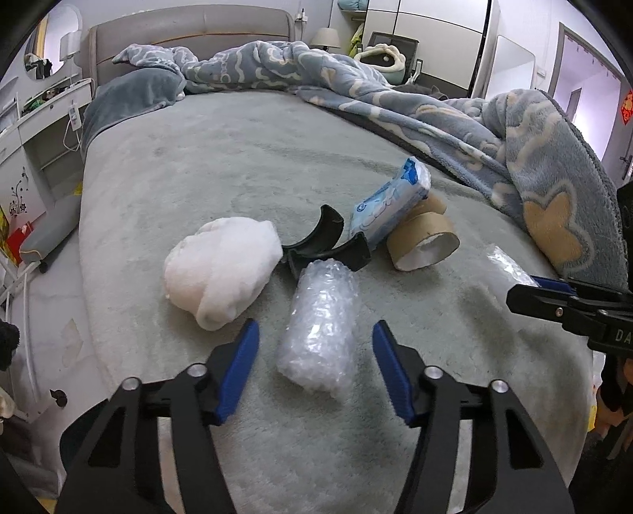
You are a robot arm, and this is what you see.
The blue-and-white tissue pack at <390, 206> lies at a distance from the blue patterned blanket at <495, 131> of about 36.6 cm.
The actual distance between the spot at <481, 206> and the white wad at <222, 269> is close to 31.5 cm.
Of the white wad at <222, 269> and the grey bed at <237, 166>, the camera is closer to the white wad.
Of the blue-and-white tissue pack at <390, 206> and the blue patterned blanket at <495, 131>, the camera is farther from the blue patterned blanket.
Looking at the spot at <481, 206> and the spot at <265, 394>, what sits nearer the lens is the spot at <265, 394>.
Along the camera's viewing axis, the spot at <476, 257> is 19.1 cm out.
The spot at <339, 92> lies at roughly 46.9 cm from the camera.
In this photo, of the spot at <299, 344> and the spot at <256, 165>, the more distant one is the spot at <256, 165>.
